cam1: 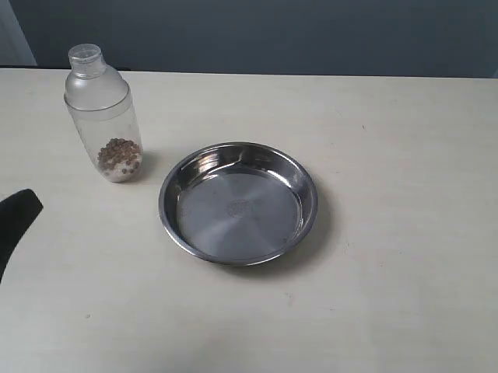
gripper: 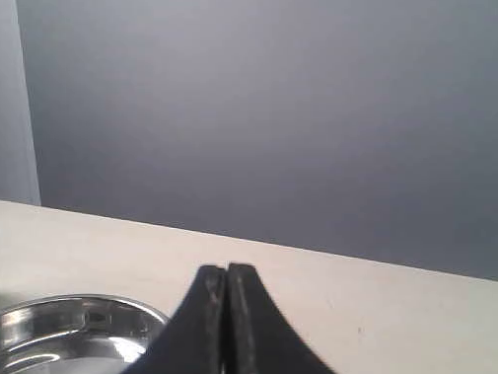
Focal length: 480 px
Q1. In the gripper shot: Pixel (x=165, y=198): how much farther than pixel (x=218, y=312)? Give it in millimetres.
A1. 774 millimetres.

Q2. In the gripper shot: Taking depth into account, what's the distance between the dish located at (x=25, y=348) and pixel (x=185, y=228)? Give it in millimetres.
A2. 489 millimetres.

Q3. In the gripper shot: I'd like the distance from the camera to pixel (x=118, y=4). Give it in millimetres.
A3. 780 millimetres.

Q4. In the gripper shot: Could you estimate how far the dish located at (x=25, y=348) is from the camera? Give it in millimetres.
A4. 385 millimetres.

